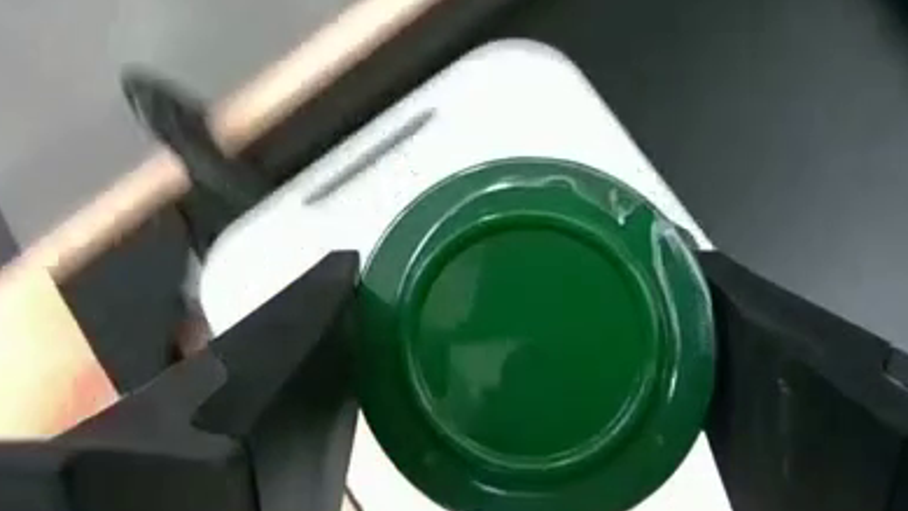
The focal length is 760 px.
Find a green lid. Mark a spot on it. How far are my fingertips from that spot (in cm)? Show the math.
Where the fingertips would meet: pixel (527, 283), depth: about 11.0 cm
Green lid: pixel (535, 330), depth: about 8.9 cm
Forward = object depth - fingertip depth = 8.9 - 11.0 = -2.1 cm
Right of the fingertips: about -0.1 cm
Down from the fingertips: about 0.2 cm
Straight-line distance = sqrt(forward^2 + right^2 + down^2) = sqrt((-2.1)^2 + (-0.1)^2 + 0.2^2) = 2.1 cm
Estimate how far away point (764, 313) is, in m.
0.084
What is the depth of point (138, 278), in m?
0.304
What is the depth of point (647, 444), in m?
0.087
